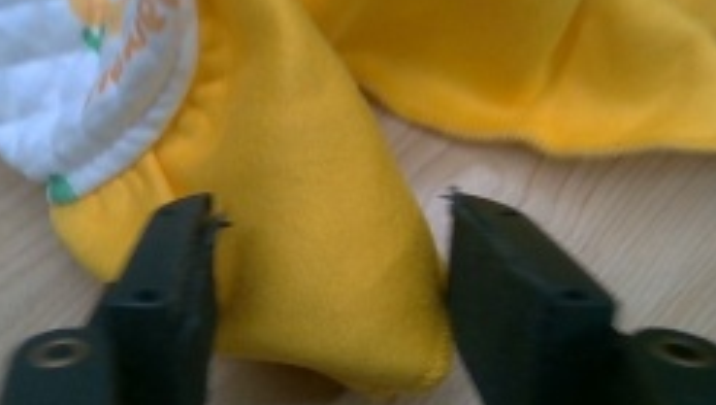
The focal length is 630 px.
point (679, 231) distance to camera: 149 mm
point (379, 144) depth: 97 mm
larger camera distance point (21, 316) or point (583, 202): point (583, 202)
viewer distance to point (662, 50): 142 mm
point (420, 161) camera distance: 151 mm
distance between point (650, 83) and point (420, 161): 51 mm
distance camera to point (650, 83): 146 mm
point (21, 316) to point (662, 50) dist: 146 mm
